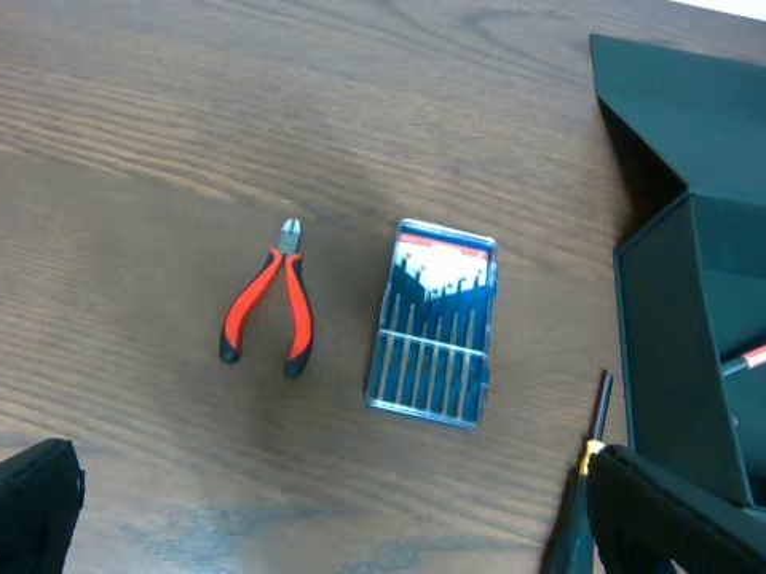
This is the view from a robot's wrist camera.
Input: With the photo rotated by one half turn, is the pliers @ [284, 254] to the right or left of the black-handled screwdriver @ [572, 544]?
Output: right
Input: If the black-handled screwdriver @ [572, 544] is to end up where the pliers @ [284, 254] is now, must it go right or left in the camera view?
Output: left
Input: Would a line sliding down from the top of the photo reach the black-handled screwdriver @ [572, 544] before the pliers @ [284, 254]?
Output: no
